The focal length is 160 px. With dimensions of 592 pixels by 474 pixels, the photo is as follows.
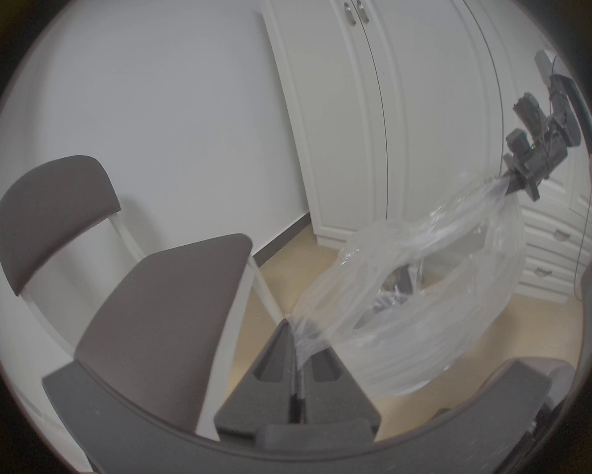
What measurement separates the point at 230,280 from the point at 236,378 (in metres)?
0.484

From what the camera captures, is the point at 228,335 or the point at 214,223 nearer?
the point at 228,335

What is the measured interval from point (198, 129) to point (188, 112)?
85 mm

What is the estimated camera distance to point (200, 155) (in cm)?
55.4

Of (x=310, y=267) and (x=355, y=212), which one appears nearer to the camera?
(x=355, y=212)

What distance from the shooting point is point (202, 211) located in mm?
616

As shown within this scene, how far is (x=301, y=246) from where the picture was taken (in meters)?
1.018

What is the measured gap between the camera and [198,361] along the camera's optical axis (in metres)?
0.116

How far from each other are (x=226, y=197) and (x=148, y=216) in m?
0.345

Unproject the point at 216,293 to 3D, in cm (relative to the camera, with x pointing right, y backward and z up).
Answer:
(-10.6, -19.5, -7.4)

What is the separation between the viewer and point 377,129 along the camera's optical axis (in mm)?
449

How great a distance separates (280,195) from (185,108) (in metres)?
0.665

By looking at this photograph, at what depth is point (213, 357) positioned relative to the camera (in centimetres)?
12.7

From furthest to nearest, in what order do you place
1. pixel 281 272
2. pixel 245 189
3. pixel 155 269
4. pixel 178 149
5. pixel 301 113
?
pixel 281 272 > pixel 245 189 > pixel 301 113 > pixel 178 149 > pixel 155 269

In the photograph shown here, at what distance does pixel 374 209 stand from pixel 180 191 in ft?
2.593

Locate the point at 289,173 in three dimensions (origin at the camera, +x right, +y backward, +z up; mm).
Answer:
(-36, -974, 406)

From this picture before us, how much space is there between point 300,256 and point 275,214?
288mm

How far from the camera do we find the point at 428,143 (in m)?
0.370

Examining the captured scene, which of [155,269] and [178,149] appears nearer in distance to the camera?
[155,269]

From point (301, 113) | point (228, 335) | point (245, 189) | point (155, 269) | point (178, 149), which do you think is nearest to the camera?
point (228, 335)

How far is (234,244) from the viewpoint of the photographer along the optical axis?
0.298m

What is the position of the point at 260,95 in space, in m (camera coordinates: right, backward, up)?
(-0.187, -0.662, 0.759)

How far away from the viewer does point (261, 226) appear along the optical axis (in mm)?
884
